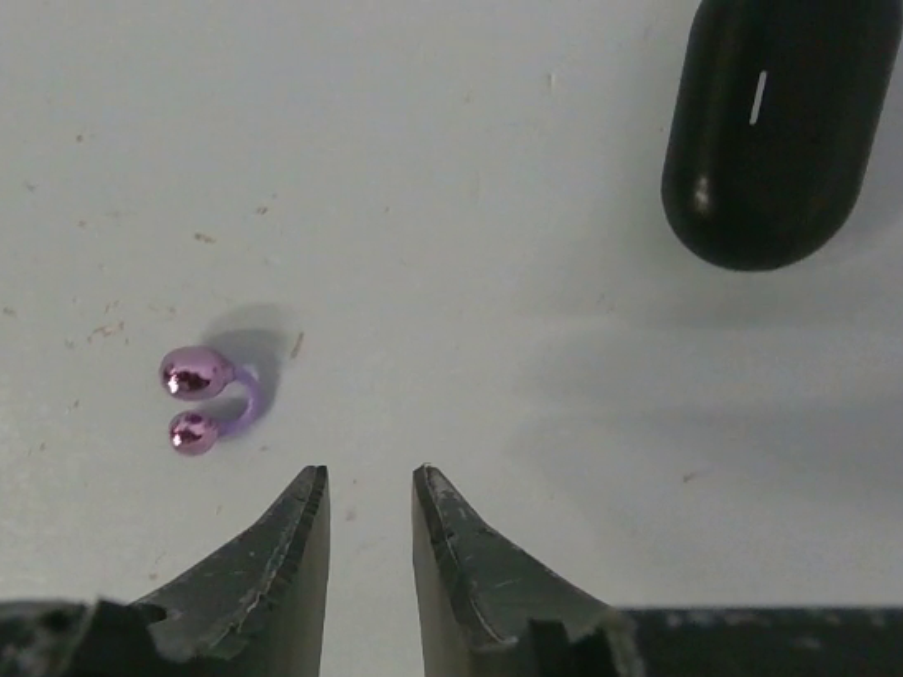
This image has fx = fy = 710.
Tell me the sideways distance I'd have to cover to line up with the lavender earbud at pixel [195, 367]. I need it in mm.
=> left by 46 mm
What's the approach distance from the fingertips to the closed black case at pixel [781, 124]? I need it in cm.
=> 5.1 cm
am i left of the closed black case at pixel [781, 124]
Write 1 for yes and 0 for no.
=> 1
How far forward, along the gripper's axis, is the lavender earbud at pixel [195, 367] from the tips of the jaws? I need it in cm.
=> 4.2 cm
